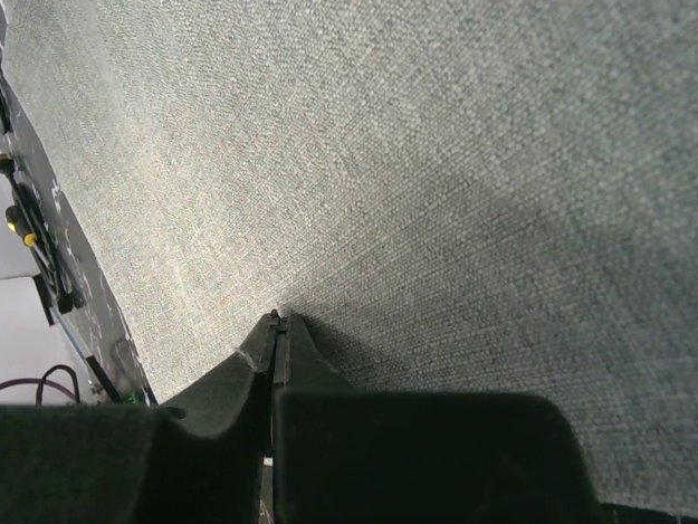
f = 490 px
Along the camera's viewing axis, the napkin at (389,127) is 4 inches out.
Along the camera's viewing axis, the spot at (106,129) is 8 inches out.
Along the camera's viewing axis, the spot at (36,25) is 9 inches out.
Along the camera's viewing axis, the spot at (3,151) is 20 inches out.
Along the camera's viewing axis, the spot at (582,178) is 3 inches out.
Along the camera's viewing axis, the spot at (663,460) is 3 inches out.
